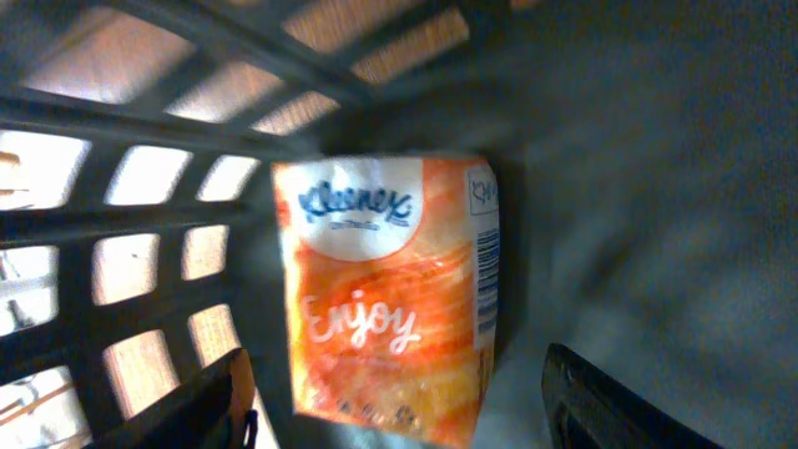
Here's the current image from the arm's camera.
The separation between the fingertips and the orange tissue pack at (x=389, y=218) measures 4 centimeters.
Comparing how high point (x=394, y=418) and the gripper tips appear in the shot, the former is lower.
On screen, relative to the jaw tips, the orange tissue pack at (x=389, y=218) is higher.
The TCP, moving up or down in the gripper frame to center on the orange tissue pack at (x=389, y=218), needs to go 3 centimeters up.
